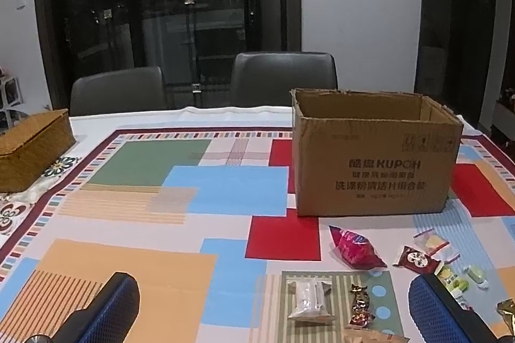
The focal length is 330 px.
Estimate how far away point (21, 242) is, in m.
0.422
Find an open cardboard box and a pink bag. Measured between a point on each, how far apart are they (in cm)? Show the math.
Open cardboard box: at (376, 161), depth ≈ 42.2 cm
Pink bag: at (354, 245), depth ≈ 38.0 cm
Gap across the image ≈ 11.1 cm
Depth gap = 42.2 - 38.0 = 4.2 cm
Total distance = sqrt(gap across the image^2 + depth gap^2) = sqrt(11.1^2 + 4.2^2) = 11.9 cm
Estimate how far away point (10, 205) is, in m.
0.515
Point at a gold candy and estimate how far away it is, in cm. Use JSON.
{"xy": [514, 318], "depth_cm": 28.3}
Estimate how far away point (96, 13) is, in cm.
156.8
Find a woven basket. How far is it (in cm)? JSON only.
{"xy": [25, 150], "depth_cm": 55.8}
